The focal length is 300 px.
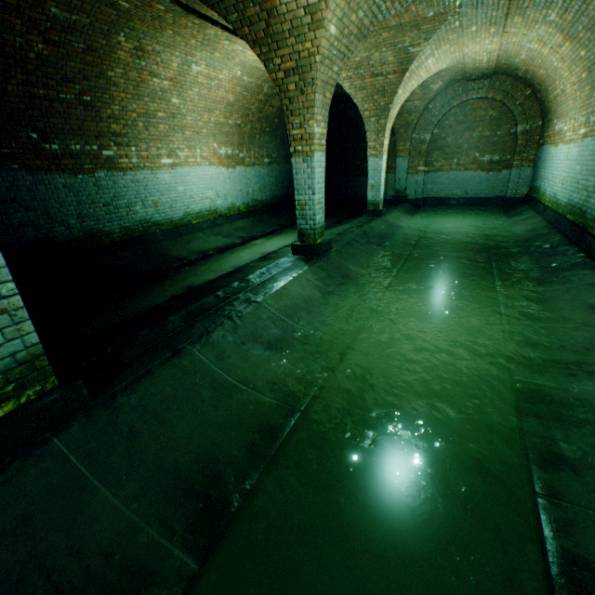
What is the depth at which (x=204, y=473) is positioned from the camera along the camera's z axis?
83.2 inches

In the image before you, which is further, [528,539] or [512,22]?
[512,22]

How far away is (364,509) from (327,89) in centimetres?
581

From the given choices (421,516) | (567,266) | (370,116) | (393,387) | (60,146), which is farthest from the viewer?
(370,116)

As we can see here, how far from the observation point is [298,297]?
4.48 meters

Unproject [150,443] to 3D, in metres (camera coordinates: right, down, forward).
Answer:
(-1.11, 1.11, 2.25)

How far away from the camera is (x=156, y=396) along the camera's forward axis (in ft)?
8.36

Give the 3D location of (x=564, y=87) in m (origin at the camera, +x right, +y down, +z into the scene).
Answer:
(6.82, -5.35, 7.59)

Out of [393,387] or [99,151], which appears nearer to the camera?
[393,387]

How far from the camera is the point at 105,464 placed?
81.0 inches

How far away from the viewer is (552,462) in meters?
2.05

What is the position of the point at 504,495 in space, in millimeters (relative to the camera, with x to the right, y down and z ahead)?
(1393, 1331, 2004)

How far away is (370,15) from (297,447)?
6.25 m

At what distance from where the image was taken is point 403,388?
3.01 metres

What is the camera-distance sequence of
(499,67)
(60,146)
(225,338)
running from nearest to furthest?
(225,338)
(60,146)
(499,67)

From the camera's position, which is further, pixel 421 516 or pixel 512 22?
pixel 512 22

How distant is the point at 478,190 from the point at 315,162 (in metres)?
10.6

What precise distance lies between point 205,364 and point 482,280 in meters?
5.17

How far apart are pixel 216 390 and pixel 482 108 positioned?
1450cm

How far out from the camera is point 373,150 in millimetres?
9281

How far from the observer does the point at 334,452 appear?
2.38m

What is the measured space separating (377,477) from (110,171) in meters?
8.16

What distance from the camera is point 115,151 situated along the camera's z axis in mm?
7020
